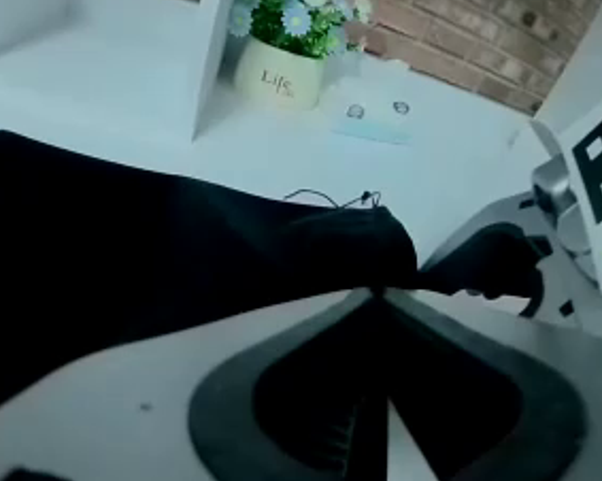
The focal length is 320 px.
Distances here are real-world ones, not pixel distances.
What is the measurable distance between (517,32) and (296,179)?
2.007 ft

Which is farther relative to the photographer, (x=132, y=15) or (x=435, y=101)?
(x=435, y=101)

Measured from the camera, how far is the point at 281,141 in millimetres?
368

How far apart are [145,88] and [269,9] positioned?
0.176 meters

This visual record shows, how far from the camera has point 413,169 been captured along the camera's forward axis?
41.7 cm

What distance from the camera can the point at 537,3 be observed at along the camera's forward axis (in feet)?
1.395

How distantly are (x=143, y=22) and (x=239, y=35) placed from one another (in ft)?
0.665

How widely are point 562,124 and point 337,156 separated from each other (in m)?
0.561

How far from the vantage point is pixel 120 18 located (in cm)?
39.0

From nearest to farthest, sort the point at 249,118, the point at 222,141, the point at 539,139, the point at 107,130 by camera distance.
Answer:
the point at 107,130, the point at 222,141, the point at 249,118, the point at 539,139

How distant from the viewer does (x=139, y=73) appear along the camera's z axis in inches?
14.15

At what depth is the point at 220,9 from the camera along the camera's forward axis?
23.6 centimetres

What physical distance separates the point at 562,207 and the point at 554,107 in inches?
25.93

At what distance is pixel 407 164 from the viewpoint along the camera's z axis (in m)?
0.420

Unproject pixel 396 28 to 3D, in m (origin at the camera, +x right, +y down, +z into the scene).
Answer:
(0.169, -0.390, 0.488)

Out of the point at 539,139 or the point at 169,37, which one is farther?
the point at 539,139

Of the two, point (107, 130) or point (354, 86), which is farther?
point (354, 86)

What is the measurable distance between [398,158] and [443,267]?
250mm

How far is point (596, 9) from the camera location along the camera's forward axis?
0.416 m

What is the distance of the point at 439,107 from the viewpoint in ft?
1.733

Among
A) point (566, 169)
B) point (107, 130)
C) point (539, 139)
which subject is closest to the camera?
point (566, 169)

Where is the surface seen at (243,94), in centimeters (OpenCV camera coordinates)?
(-8.4, -19.0, 40.5)

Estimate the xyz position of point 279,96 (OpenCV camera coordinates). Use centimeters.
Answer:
(-3.4, -18.7, 40.1)
